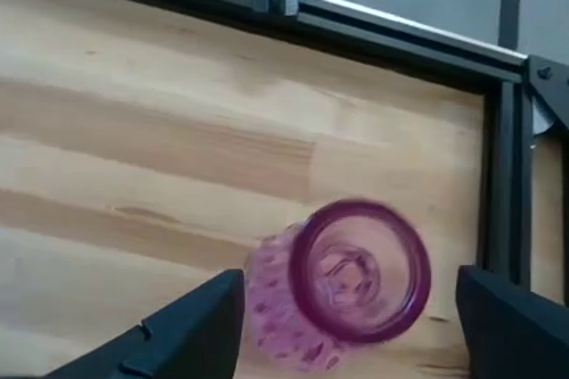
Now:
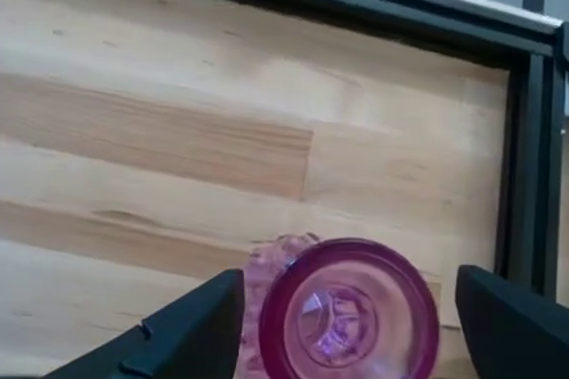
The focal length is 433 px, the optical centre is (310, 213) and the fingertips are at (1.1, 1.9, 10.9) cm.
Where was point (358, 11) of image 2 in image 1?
[355, 41]
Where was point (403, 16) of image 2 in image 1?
[393, 47]
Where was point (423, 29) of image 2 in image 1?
[410, 58]
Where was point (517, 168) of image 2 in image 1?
[494, 179]
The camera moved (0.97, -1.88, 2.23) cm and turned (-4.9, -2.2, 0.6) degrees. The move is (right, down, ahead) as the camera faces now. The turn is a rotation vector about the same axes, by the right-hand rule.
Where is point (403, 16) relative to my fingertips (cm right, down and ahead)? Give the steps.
In image 1: (393, 47)
Lens distortion: small
With the camera's turn undone = (393, 47) rotated by (4.9, 2.2, -0.6) degrees = (412, 0)
Parallax in y = 0 - 16 = -16 px
Pixels from centre = 0 - 213 = -213 px
Depth = (focal length × move down - pixels from centre × move ahead) / parallax = (433 × (-1.88) - (-213) × 2.23) / (-16) = (-814.04 - (-474.99)) / (-16) = -339.05 / (-16) = 21.2 cm
Right of the camera = (x - centre x) × depth / focal length = (403 - 310) × 21.2 / 433 = 4.6 cm
Down from the camera = (y - centre y) × depth / focal length = (16 - 213) × 21.2 / 433 = -9.6 cm
From the fingertips = (right, down, depth) - fingertips = (4.6, -9.6, 21.2) - (1.1, 1.9, 10.9) = (3.5, -11.5, 10.3) cm
If I closed now, would that point be between the fingertips? no
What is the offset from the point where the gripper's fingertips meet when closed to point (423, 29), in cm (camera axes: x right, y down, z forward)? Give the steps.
In image 1: (410, 58)
Lens distortion: small
With the camera's turn undone = (410, 58) rotated by (4.9, 2.2, -0.6) degrees = (430, 12)
Parallax in y = 12 - 29 = -17 px
Pixels from centre = 12 - 213 = -201 px
Depth = (focal length × move down - pixels from centre × move ahead) / parallax = (433 × (-1.88) - (-201) × 2.23) / (-17) = (-814.04 - (-448.23)) / (-17) = -365.81 / (-17) = 21.5 cm
Right of the camera = (x - centre x) × depth / focal length = (423 - 310) × 21.5 / 433 = 5.6 cm
Down from the camera = (y - centre y) × depth / focal length = (29 - 213) × 21.5 / 433 = -9.1 cm
From the fingertips = (right, down, depth) - fingertips = (5.6, -9.1, 21.5) - (1.1, 1.9, 10.9) = (4.5, -11.0, 10.6) cm
If I closed now, would that point be between the fingertips? no
